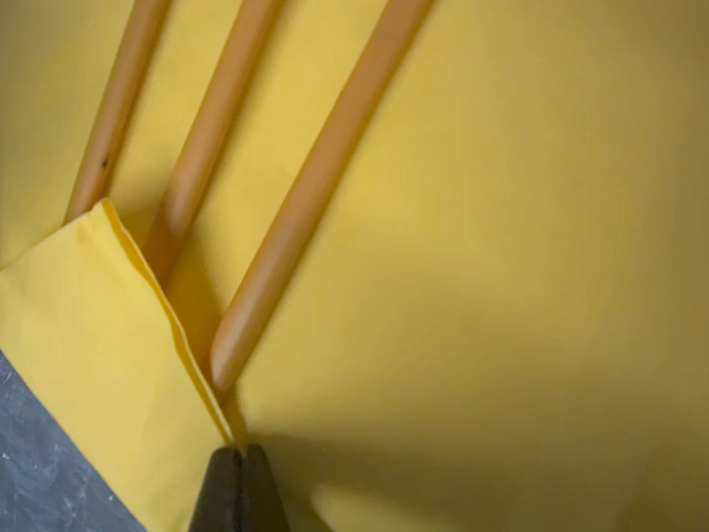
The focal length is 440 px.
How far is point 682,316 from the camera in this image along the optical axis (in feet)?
0.26

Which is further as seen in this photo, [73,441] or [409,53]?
[73,441]

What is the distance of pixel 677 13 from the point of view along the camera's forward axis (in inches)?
3.08

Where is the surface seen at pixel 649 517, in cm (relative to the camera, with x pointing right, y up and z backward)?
(4.2, -3.5, -8.3)

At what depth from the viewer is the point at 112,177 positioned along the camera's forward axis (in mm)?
102

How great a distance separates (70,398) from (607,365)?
118 mm

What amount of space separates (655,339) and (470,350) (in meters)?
0.03

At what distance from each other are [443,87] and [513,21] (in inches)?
0.57

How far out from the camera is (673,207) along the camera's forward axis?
79mm

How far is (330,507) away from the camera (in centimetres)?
9.4

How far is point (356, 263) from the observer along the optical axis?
90 mm

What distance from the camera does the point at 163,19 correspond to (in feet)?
0.32

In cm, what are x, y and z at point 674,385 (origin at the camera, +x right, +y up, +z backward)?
(4.5, -1.6, -8.1)

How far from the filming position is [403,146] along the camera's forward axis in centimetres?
8.7

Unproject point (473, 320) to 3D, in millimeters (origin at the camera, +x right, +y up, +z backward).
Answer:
(19, -9, -86)

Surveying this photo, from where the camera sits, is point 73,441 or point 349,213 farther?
point 73,441

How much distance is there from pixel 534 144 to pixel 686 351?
0.04 metres

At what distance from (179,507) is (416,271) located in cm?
7.4

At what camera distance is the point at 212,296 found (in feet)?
0.32

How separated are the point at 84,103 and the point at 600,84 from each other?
11.5 cm
